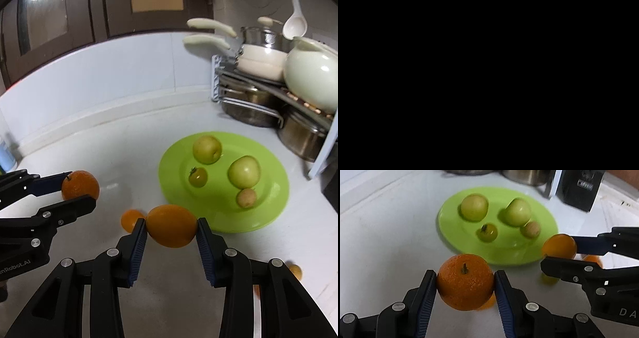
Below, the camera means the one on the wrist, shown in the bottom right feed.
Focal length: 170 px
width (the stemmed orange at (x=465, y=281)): 37 mm
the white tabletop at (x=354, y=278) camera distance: 214 mm
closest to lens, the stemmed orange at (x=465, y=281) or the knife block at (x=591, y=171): The stemmed orange
